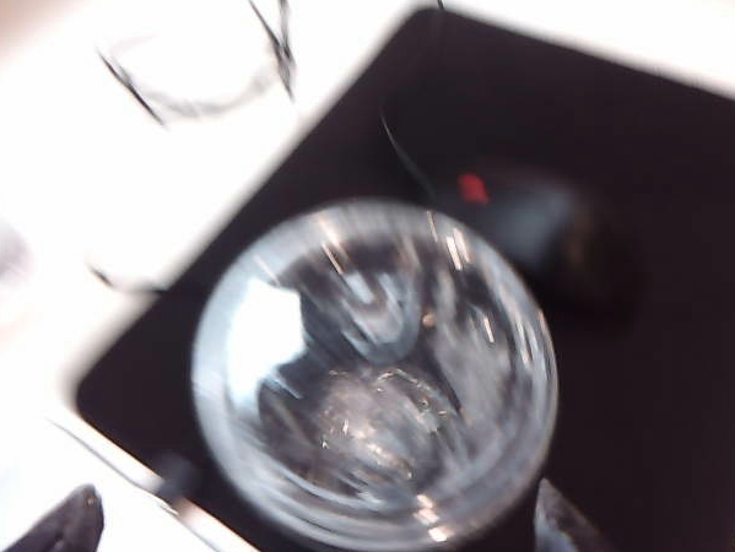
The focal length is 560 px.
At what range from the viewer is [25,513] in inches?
8.85

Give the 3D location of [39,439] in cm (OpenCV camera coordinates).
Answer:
(-14.1, 7.1, 24.1)

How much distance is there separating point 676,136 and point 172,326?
0.308 metres

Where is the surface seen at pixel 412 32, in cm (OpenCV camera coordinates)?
(3.2, -17.4, 40.2)

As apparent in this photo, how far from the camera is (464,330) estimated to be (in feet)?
0.530

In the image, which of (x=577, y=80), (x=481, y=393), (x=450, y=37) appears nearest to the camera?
(x=481, y=393)

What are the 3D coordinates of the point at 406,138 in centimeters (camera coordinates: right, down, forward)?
(2.4, -8.5, 34.5)

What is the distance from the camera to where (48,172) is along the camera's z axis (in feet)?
1.158

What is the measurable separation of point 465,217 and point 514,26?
192 millimetres

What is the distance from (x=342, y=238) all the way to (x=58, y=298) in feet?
0.686

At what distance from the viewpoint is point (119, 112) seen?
1.244 feet

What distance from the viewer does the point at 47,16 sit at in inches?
17.45

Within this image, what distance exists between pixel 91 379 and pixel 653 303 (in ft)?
0.910

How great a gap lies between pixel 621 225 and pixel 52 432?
284 millimetres

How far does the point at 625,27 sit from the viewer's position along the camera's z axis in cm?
39.8

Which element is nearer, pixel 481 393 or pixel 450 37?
pixel 481 393

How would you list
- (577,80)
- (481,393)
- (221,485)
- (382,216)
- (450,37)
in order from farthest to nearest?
(450,37) > (577,80) > (221,485) > (382,216) > (481,393)

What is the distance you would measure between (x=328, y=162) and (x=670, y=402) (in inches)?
8.72

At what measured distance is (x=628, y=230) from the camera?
0.299 m

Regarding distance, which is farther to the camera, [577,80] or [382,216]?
[577,80]

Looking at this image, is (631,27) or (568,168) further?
(631,27)

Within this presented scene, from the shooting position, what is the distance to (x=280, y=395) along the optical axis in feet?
0.509

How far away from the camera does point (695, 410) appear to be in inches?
9.64
